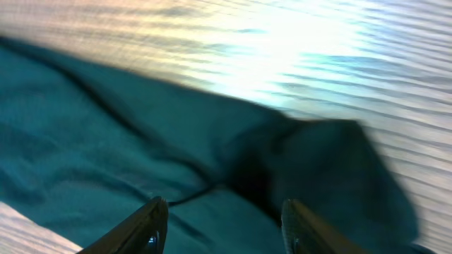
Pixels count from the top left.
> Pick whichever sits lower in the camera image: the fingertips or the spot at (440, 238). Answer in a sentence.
In the camera image, the spot at (440, 238) appears lower than the fingertips.
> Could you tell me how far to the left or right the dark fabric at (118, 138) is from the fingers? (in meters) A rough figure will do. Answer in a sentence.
The horizontal offset in the image from the tool tip to the dark fabric at (118, 138) is 0.11 meters left.
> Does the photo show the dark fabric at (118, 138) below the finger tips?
No.
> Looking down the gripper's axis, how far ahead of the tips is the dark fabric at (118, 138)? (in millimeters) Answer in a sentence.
The remaining forward travel before the fingers are even with the dark fabric at (118, 138) is 133 millimeters.
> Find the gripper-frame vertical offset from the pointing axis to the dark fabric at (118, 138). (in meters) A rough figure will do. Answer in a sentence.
The TCP, moving up or down in gripper coordinates to center on the dark fabric at (118, 138), needs to go 0.04 meters down.
